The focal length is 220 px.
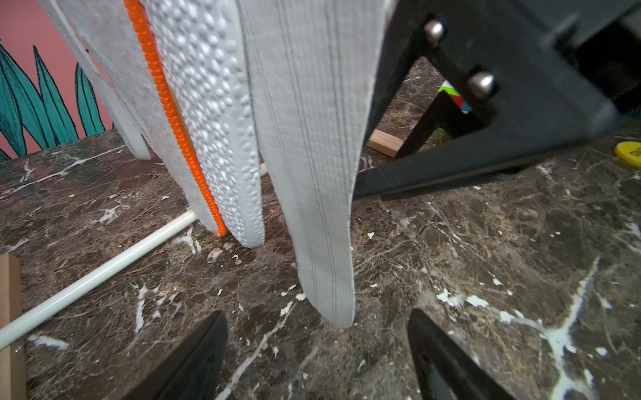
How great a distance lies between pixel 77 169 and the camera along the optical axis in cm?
34.6

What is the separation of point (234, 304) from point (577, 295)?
0.943ft

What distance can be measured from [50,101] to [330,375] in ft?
1.94

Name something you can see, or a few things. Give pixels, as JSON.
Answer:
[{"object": "striped insole", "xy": [312, 139]}]

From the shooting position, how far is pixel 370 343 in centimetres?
17.1

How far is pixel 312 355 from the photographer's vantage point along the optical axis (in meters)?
0.17

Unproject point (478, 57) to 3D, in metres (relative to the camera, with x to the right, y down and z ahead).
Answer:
(0.045, -0.035, 0.062)

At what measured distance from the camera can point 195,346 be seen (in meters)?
0.07

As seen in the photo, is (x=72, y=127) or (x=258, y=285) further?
(x=72, y=127)

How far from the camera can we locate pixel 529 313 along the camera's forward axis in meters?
0.18

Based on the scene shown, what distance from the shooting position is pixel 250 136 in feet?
0.28

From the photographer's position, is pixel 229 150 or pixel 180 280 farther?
pixel 180 280

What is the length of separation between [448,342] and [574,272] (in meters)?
0.23

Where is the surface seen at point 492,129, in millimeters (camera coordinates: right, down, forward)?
(48, -16, 61)

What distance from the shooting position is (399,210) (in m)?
0.26

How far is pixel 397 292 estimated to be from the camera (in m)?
0.20

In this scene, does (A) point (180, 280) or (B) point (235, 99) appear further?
(A) point (180, 280)

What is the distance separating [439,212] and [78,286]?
349 mm
